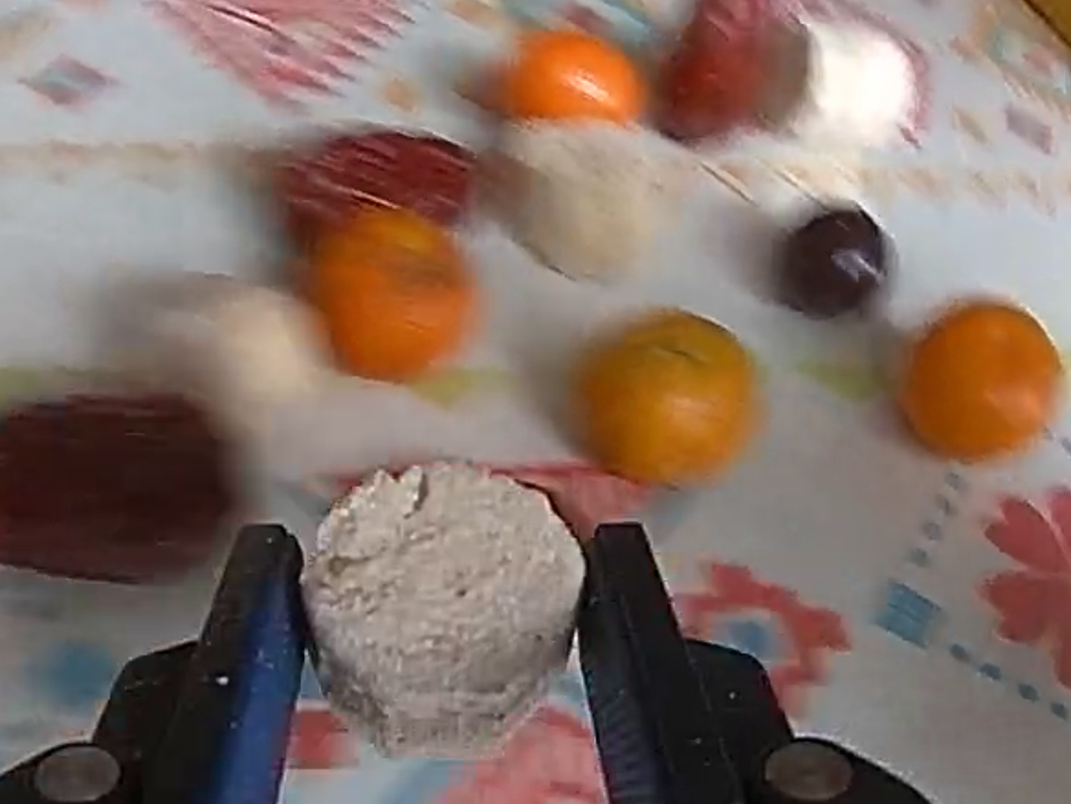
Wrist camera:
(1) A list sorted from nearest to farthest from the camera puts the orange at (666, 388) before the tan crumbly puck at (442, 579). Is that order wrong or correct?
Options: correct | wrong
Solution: wrong
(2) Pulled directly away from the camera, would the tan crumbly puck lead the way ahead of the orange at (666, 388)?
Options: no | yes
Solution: no
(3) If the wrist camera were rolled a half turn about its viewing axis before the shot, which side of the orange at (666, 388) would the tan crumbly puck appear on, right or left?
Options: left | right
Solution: right
